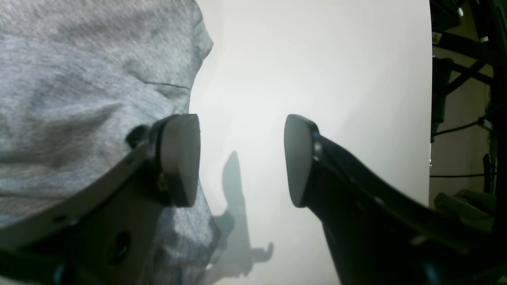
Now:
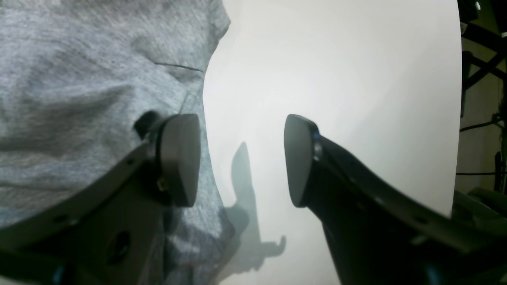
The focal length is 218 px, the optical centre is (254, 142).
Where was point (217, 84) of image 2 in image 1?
[207, 97]
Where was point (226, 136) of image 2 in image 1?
[216, 145]
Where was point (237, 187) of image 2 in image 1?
[228, 193]
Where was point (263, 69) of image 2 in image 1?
[250, 82]
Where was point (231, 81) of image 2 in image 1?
[220, 94]
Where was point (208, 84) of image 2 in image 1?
[198, 97]
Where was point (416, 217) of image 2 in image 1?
on the gripper
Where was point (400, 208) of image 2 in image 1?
on the gripper
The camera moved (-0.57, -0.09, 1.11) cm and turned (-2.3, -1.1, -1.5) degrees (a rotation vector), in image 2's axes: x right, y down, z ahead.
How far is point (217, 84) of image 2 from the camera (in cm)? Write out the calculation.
Match in image 1: (207, 97)
Lens distortion: small
Corrected for the turn = (207, 97) rotated by (2.3, 1.1, 1.5) degrees = (212, 87)
Shift in x = 212 - 217 = -5 px, too small to triangulate
Estimated depth ~ 15.7 cm
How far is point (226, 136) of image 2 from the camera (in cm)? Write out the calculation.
Match in image 1: (216, 145)
Lens distortion: small
Corrected for the turn = (216, 145) rotated by (2.3, 1.1, 1.5) degrees = (220, 135)
Shift in x = 220 - 226 = -6 px, too small to triangulate
Estimated depth ~ 16.1 cm
